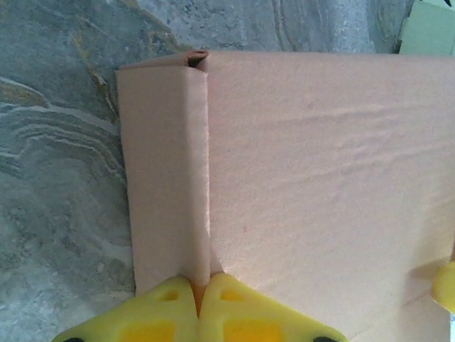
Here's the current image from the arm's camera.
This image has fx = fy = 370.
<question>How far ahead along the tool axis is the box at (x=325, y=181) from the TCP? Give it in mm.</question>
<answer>Roughly 31mm.</answer>
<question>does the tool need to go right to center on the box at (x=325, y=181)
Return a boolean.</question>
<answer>True</answer>
